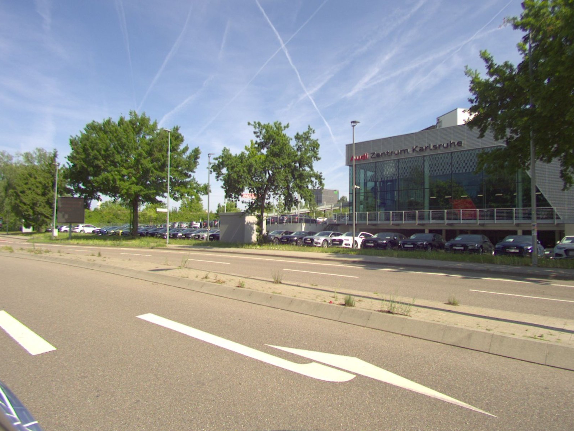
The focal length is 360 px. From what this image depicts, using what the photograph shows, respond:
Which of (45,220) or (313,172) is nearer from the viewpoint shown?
(313,172)

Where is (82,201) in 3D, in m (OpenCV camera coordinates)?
(-22.08, -1.46, 38.52)

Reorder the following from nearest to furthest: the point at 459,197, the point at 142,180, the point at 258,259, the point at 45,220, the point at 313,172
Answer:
the point at 258,259, the point at 313,172, the point at 142,180, the point at 459,197, the point at 45,220

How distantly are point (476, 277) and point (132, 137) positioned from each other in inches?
1556

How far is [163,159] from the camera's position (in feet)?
123

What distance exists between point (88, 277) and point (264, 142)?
17976 millimetres

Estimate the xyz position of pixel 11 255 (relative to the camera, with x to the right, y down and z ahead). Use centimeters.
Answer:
(-1265, 180, 1638)

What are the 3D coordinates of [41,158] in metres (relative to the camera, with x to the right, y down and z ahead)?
(-47.58, -10.77, 69.16)

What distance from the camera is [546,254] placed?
44.8 ft

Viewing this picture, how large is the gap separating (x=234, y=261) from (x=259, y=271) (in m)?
4.82

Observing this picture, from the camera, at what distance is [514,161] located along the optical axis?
17861mm

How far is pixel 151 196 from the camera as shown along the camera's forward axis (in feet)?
119

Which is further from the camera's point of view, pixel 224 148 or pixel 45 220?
pixel 45 220

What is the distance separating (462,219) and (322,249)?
1789 cm

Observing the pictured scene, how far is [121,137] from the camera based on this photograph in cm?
3419

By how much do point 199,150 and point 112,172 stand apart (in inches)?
428

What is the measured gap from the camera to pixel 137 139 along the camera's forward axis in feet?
128

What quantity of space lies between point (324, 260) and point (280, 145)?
9717mm

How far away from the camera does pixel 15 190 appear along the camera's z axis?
210ft

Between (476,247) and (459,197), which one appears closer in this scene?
(476,247)

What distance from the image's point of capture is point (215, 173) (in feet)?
79.2

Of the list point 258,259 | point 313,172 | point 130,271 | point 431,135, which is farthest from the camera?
point 431,135

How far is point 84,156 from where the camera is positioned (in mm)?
35636
